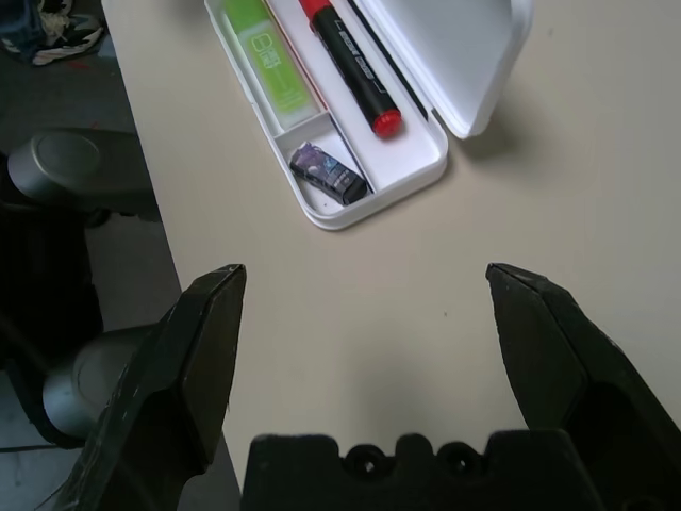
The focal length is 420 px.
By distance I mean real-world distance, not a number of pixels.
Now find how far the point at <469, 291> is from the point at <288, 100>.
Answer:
roughly 15.1 cm
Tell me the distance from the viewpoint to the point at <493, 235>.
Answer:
roughly 21.6 cm
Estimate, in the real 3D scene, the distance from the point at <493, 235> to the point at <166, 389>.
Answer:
roughly 18.4 cm
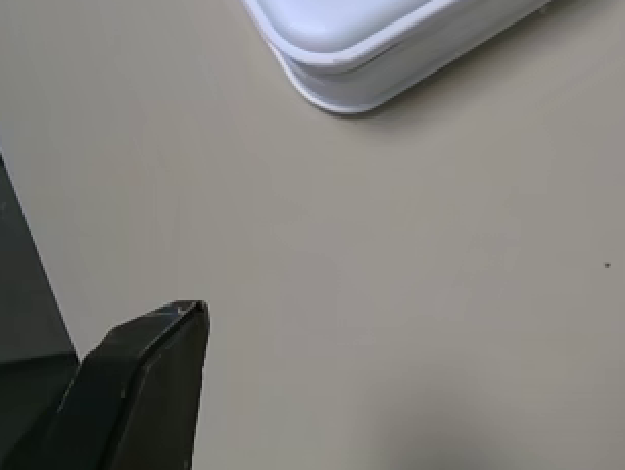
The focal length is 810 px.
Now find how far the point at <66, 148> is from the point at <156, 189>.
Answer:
roughly 3.1 cm
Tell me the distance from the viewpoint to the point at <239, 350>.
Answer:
roughly 20.2 cm
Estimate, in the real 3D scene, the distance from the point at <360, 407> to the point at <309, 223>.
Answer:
roughly 4.9 cm
